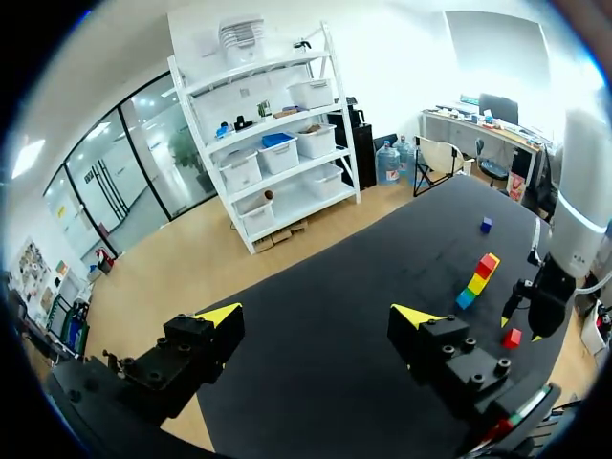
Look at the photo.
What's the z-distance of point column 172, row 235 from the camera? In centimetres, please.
I'd estimate 223.2 centimetres.
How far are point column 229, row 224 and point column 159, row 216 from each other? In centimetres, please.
approx 152.6 centimetres
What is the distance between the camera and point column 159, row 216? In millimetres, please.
2455 millimetres.
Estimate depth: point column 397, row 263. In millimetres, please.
Approximately 455 millimetres.
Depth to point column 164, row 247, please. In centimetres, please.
Somewhere near 206.5 centimetres.
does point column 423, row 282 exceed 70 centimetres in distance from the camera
no
